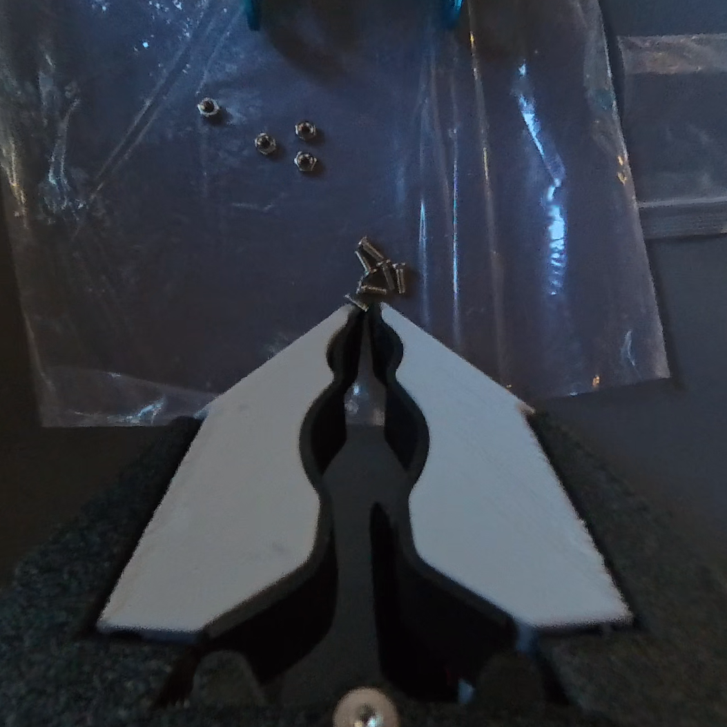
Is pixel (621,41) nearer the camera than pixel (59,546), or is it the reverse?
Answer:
Pixel (59,546) sits closer.
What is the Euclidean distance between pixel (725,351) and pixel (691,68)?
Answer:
Looks like 8.3 centimeters.
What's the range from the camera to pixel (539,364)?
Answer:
15.6 centimeters from the camera.
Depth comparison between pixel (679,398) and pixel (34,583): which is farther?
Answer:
Pixel (679,398) is farther.
